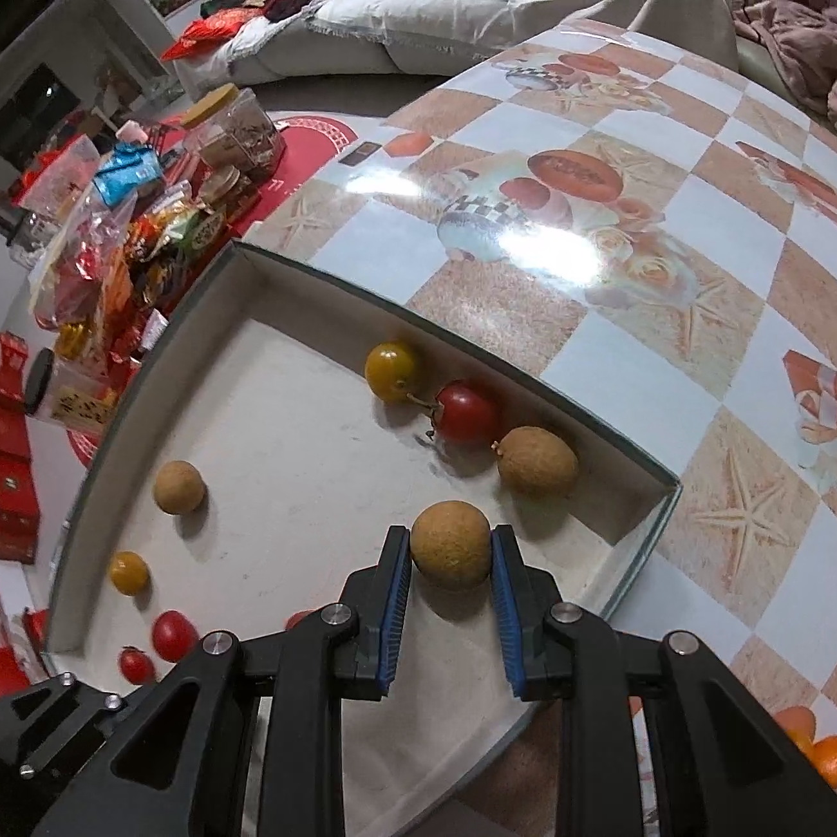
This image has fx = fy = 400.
Q1. How wide must the gripper open to fit around the brown longan? Report lengths in inches.
A1. 0.9 in

Q2. i need the depth for the brown longan
Report lengths in inches.
A2. 4.3 in

